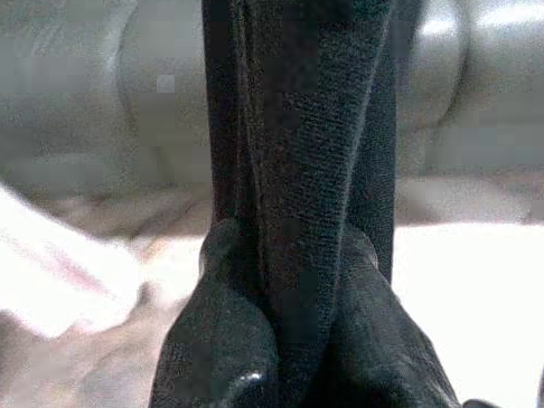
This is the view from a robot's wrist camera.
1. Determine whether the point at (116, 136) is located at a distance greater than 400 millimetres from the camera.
yes
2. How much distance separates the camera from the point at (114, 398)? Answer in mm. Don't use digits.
eight hundred twenty-four millimetres
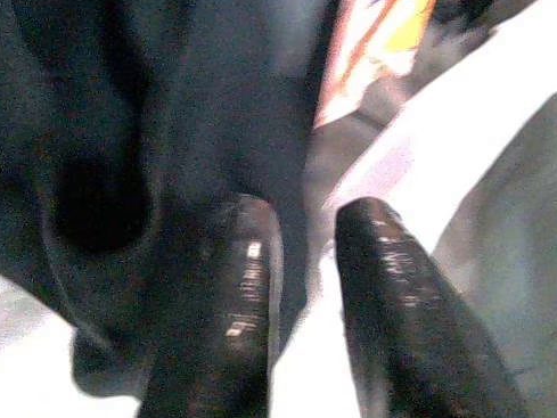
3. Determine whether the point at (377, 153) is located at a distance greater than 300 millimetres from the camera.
yes
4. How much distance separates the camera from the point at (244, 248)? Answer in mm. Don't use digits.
seventy-three millimetres
